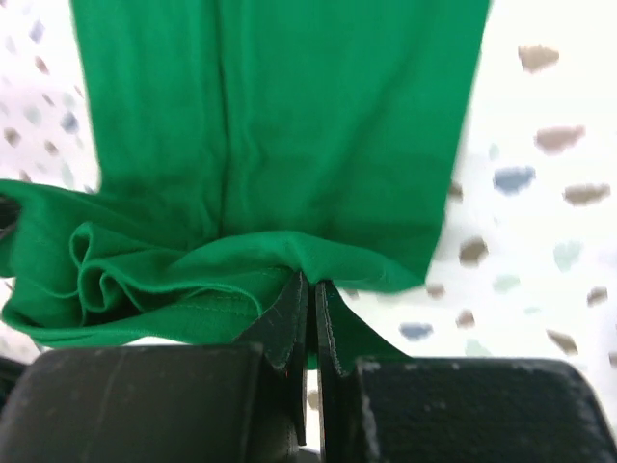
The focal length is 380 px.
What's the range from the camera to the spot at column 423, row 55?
About 178 mm.
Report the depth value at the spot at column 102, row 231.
About 182 mm.
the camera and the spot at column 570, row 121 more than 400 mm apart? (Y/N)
N.
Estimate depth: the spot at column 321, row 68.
About 194 mm.
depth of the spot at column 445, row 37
About 172 mm.
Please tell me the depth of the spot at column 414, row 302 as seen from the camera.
About 223 mm.
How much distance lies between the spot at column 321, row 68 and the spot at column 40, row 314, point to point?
About 189 mm.
